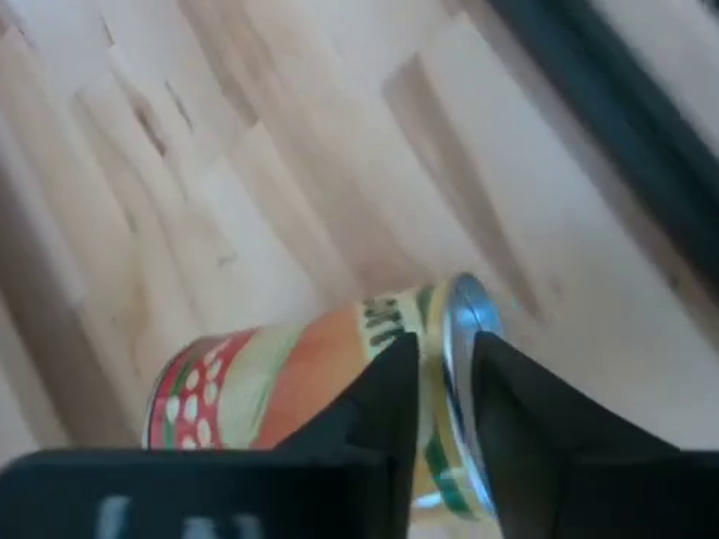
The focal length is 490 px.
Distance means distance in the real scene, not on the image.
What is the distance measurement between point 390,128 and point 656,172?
90mm

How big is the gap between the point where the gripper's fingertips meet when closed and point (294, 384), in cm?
4.2

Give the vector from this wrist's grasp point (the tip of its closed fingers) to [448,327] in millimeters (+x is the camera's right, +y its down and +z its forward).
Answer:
(1, -6, 6)

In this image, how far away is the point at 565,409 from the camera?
6.8 cm

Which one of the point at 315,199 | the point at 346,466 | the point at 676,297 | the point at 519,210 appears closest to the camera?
the point at 346,466

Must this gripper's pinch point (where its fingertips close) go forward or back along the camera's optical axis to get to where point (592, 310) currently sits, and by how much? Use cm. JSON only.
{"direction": "forward", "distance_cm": 4.0}

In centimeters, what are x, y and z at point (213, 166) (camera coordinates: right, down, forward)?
(-6.2, -4.4, 21.6)

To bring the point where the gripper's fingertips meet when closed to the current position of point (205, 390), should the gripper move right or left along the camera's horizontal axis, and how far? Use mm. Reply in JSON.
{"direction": "left", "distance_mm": 63}

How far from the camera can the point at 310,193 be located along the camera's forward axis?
194 millimetres

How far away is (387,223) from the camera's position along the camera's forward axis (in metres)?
0.180

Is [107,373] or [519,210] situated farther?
[107,373]

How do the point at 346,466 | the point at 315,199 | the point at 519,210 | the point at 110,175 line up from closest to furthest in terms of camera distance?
1. the point at 346,466
2. the point at 519,210
3. the point at 315,199
4. the point at 110,175

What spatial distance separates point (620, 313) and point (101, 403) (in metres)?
0.243

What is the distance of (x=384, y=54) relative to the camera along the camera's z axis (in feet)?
0.586

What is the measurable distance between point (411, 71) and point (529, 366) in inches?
4.97

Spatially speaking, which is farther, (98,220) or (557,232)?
(98,220)

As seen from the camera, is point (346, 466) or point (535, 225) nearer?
point (346, 466)

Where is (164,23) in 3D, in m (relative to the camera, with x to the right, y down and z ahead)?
(-0.088, -0.111, 0.227)

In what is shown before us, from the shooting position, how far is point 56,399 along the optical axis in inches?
10.61

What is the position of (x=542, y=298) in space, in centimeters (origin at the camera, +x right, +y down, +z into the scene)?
(6.0, 1.0, 15.5)

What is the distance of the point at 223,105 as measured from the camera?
0.213 m

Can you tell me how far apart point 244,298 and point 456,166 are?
104 millimetres

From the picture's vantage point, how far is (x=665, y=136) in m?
0.127

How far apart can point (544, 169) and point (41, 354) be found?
0.891ft

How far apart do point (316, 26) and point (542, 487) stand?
0.183 metres

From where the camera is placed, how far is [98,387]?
0.254 meters

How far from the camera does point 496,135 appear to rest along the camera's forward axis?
0.527ft
